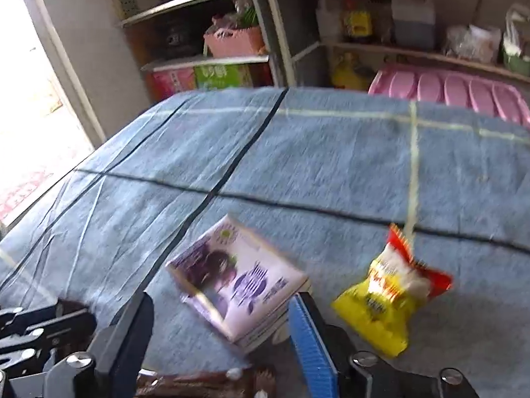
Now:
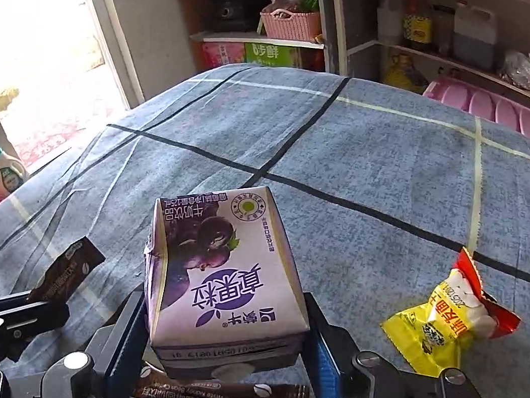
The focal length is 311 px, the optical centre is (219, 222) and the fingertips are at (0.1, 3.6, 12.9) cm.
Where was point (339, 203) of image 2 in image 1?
[283, 207]
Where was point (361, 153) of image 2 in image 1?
[301, 158]
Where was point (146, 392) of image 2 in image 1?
[139, 391]
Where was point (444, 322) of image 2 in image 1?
[380, 291]
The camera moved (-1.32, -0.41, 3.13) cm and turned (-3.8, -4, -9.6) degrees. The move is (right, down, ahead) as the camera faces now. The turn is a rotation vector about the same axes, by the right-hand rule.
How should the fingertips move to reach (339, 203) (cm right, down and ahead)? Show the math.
Same point in image 1: (283, 207)
Lens distortion: too large to triangulate
Depth by eye ≈ 20.4 cm
Right of the camera ≈ 8.3 cm
Down from the camera ≈ -1.3 cm
From the fingertips = (right, down, depth) − fingertips = (8.3, -1.3, 20.4) − (0.1, 3.6, 12.9) = (8.2, -4.9, 7.5) cm
Is that point where the fingertips would close? no
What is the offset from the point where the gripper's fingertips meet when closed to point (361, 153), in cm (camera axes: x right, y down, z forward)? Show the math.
Same point in image 1: (301, 158)
Lens distortion: too large to triangulate
Depth by eye ≈ 23.7 cm
Right of the camera ≈ 11.9 cm
Down from the camera ≈ -5.8 cm
From the fingertips = (right, down, depth) − fingertips = (11.9, -5.8, 23.7) − (0.1, 3.6, 12.9) = (11.8, -9.4, 10.8) cm
Is that point where the fingertips would close? no
